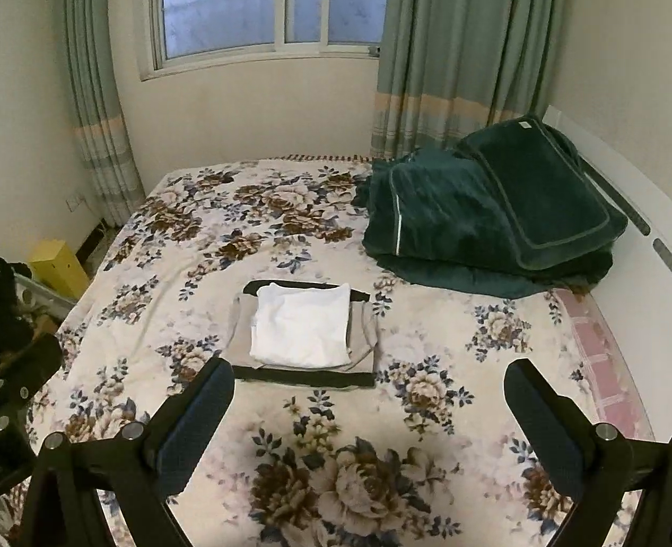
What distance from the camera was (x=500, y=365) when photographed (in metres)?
0.845

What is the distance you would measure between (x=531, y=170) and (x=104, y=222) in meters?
2.589

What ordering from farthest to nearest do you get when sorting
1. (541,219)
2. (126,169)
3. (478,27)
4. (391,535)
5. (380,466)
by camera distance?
(126,169) > (478,27) > (541,219) > (380,466) > (391,535)

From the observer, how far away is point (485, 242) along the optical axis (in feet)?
3.142

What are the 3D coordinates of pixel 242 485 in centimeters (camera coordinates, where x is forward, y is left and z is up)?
(63.6, 24.3, -50.8)

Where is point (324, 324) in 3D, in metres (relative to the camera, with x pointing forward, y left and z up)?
(0.785, 0.028, -0.124)

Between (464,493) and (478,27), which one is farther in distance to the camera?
(478,27)

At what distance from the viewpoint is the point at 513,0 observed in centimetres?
93.6

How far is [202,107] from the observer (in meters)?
1.564

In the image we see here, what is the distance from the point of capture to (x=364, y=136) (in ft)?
5.564

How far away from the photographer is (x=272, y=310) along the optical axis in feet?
2.635

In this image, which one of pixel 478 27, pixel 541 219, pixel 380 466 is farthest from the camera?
pixel 478 27

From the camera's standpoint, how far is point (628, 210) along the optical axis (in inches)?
31.83

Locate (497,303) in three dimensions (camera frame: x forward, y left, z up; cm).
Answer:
(99.5, -54.6, -10.6)

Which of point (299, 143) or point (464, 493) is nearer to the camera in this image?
point (464, 493)

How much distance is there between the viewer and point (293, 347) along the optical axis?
749 mm

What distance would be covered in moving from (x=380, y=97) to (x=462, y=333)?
122.3 cm

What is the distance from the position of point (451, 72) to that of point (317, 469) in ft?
5.583

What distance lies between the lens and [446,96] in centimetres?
140.3

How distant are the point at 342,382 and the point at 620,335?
40.23 inches

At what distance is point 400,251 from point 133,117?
1.836 metres

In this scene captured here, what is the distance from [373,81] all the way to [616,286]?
1496mm
